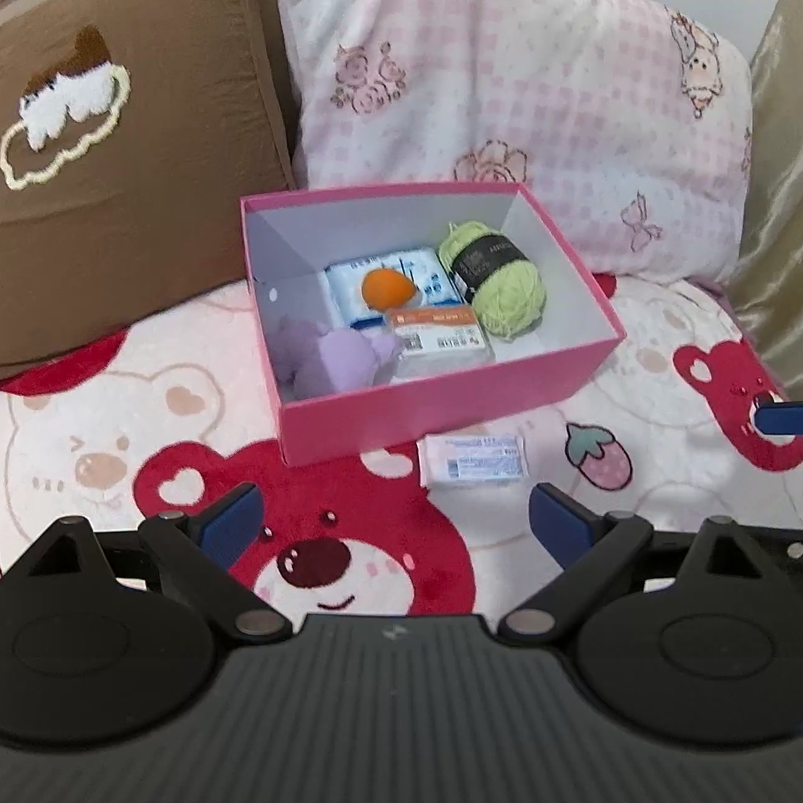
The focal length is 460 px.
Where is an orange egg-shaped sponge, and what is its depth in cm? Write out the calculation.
Position in the image: (385, 288)
Endpoints: (370, 271), (401, 308)
Size in the image = √((401 - 370)² + (308 - 271)²) = 48 px
Actual size ≈ 4.4 cm
Depth = focal length · actual size / size in the image = 460 · 4.4 / 48 = 42.2 cm
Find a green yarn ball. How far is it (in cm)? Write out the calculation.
Position in the image: (502, 288)
Endpoints: (462, 223), (529, 328)
Size in the image = √((529 - 462)² + (328 - 223)²) = 125 px
Actual size ≈ 12.4 cm
Depth = focal length · actual size / size in the image = 460 · 12.4 / 125 = 45.6 cm
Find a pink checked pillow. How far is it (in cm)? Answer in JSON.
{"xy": [542, 124], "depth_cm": 42.0}
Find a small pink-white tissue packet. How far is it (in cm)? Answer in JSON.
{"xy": [474, 462], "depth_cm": 36.7}
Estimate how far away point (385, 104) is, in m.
0.382
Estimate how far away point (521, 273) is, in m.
0.415
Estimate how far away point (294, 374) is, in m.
0.382
